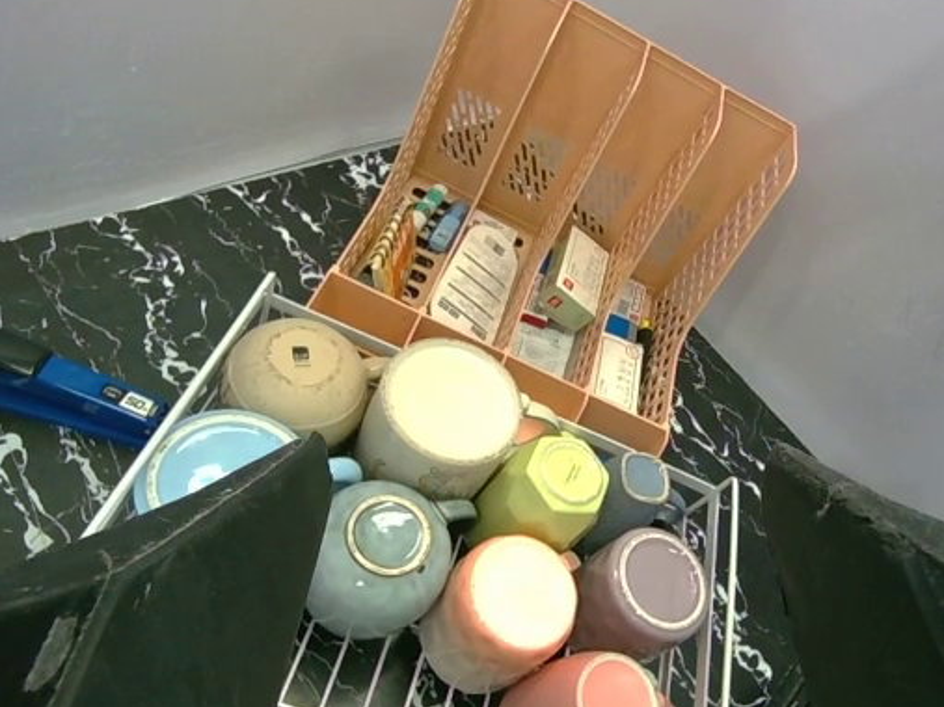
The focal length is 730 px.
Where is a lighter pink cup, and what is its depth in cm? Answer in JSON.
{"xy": [499, 620], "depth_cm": 44.6}
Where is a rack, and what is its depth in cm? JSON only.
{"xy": [367, 698], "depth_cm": 51.3}
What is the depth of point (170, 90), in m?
0.63
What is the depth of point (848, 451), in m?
0.86
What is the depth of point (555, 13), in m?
0.67
